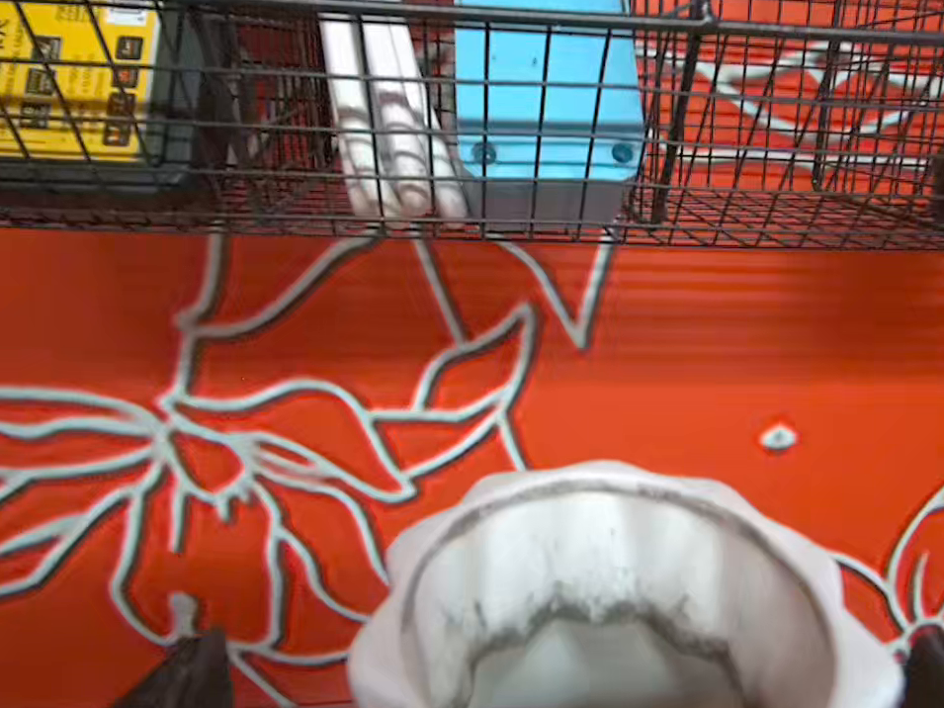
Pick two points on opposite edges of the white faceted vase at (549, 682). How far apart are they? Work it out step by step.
Real span ~ 6.7 cm
Edges: (351, 682), (901, 682)
Span in pixels = 901 - 351 = 550 px
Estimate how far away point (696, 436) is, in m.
0.371
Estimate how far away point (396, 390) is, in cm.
34.0
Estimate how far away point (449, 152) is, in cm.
17.2
